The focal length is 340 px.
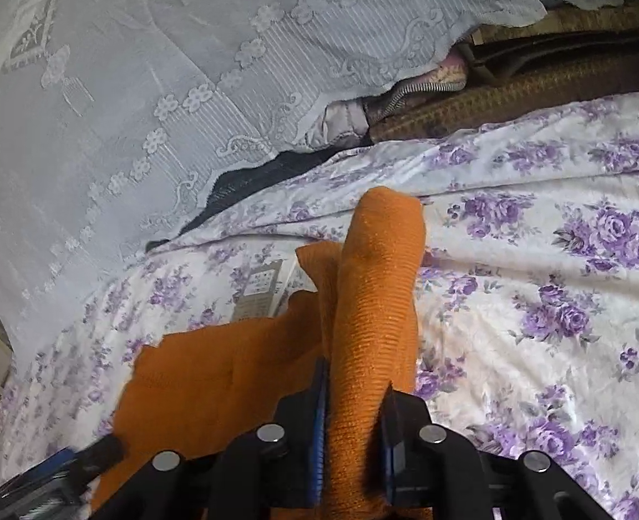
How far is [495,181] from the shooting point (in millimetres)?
229

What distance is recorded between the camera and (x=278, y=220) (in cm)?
36.2

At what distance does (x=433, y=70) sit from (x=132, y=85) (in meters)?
0.472

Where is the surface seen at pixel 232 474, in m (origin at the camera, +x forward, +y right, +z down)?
(0.060, -0.020, 0.044)

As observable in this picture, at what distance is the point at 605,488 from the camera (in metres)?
0.080

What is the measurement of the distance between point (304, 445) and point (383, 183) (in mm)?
256

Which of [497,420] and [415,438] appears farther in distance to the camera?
[497,420]

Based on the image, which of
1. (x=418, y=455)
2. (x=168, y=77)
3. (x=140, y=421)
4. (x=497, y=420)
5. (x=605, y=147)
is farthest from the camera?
(x=168, y=77)

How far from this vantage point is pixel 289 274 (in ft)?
1.023

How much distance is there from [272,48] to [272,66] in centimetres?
2.7

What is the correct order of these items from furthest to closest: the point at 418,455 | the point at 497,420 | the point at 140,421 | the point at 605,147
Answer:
the point at 140,421, the point at 605,147, the point at 497,420, the point at 418,455

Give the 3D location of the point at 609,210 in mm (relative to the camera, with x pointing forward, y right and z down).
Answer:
(167, 192, -38)

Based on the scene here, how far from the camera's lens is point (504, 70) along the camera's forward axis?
0.369 meters

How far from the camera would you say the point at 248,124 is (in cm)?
50.1

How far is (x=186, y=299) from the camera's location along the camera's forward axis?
0.394 m

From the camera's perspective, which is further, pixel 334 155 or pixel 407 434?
pixel 334 155

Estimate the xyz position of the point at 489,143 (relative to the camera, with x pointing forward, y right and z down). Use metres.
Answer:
(0.265, 0.148, -0.107)

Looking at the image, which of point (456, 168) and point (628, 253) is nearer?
point (628, 253)

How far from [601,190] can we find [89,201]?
0.783 m

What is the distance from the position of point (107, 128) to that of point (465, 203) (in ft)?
1.939

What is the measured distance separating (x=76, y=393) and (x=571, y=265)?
588 mm

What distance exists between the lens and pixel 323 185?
1.219 ft

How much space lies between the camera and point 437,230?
24.3cm
